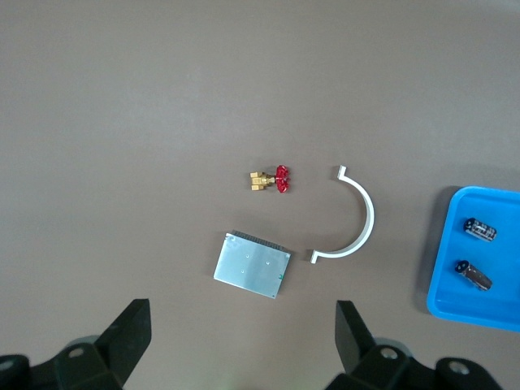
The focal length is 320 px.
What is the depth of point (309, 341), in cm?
66.6
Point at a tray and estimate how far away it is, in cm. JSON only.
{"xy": [453, 300], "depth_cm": 62.7}
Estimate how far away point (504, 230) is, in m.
0.60
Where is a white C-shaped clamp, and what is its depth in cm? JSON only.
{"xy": [358, 243], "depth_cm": 60.5}
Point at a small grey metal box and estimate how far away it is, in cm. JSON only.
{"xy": [253, 263], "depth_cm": 61.3}
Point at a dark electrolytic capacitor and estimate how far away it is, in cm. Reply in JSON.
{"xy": [465, 267], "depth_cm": 59.6}
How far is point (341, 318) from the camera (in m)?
0.14
